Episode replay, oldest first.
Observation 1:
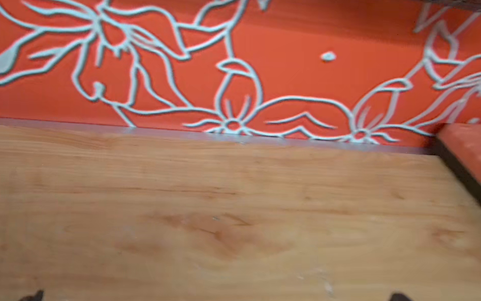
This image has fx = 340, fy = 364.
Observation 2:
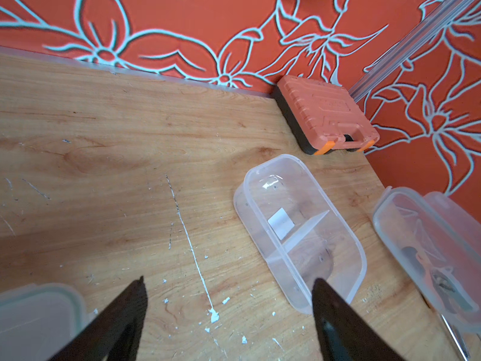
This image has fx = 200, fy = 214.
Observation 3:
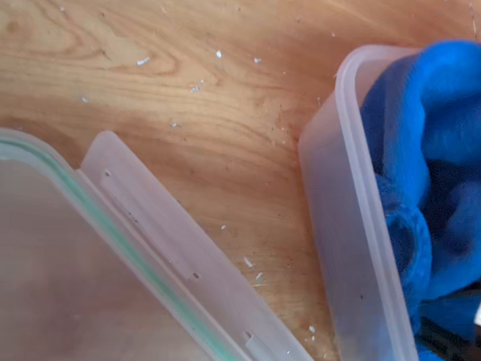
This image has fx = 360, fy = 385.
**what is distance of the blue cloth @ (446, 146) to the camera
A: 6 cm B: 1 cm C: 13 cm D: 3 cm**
C

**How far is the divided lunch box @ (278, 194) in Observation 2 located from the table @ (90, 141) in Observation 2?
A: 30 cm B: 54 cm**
A

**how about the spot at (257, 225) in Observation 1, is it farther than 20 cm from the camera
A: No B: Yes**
B

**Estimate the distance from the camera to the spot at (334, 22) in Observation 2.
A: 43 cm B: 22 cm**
A

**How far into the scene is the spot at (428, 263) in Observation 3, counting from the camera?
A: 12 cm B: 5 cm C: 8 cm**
A

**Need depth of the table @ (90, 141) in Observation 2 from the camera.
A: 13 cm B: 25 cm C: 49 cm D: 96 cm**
B

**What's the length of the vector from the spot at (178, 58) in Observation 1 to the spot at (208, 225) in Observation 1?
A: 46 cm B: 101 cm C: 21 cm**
C

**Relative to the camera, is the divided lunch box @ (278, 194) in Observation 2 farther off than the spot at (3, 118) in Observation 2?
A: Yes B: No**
A

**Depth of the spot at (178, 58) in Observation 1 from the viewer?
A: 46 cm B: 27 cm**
A

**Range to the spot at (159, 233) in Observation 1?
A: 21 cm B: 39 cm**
B

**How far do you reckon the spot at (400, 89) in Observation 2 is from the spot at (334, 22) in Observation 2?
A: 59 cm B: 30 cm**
B

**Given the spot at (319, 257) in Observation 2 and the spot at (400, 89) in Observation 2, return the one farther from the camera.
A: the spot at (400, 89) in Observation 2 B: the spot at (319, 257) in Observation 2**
A

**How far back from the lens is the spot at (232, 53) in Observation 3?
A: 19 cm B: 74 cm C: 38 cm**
A

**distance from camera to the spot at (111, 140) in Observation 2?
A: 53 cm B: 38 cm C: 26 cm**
C

